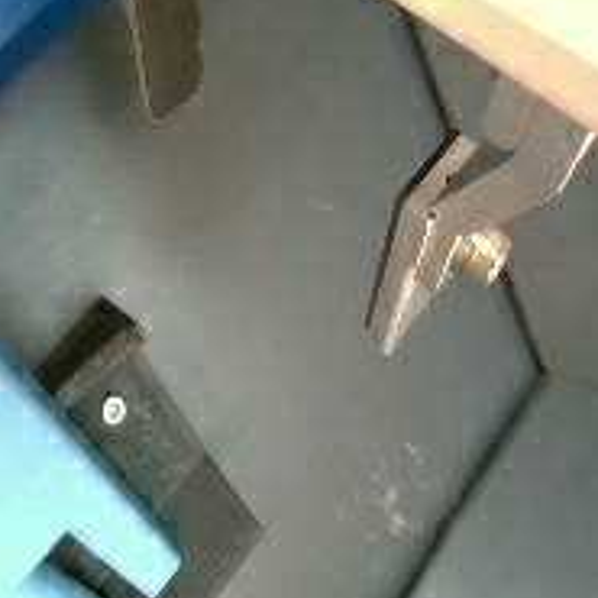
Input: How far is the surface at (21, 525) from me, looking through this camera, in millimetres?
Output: Depth: 145 millimetres.
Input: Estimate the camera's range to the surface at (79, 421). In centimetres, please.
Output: Close to 21.7 centimetres.
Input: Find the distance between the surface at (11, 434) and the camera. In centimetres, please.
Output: It's 13.0 centimetres away.
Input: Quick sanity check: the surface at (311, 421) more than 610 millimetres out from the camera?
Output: nope
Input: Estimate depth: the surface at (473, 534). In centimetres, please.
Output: Around 33.3 centimetres.
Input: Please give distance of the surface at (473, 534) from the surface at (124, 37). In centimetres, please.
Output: About 29.9 centimetres.
